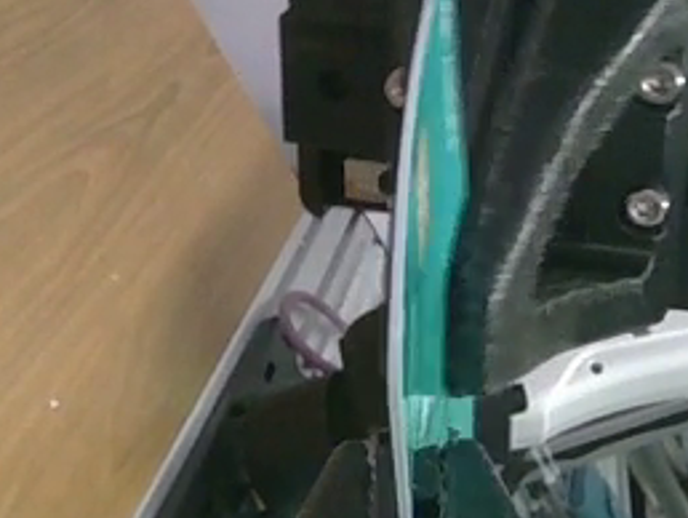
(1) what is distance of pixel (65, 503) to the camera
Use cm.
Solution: 43.8 centimetres
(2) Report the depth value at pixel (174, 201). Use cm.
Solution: 59.1 centimetres
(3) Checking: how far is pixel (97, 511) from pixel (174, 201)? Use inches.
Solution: 7.6 inches
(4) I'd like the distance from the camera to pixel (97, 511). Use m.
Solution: 0.454 metres
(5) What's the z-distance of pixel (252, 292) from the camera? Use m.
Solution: 0.633 metres
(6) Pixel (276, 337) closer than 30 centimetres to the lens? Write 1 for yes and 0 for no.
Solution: 0
